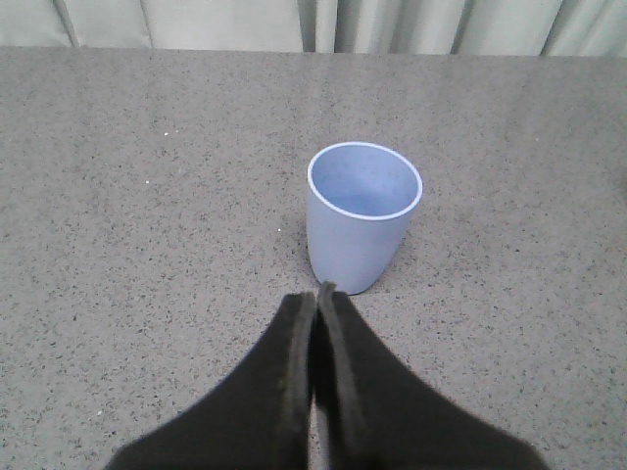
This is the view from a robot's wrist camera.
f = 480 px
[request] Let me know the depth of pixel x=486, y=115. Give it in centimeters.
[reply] Looks like 58.3 cm.
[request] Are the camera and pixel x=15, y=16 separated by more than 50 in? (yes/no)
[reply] no
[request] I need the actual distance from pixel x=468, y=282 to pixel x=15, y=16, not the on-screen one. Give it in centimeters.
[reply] I'd say 58.5 cm.
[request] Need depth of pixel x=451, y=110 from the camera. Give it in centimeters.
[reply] Depth: 58.4 cm.
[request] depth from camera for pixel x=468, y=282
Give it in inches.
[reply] It's 15.9 in away.
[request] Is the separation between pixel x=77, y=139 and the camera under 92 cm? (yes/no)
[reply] yes
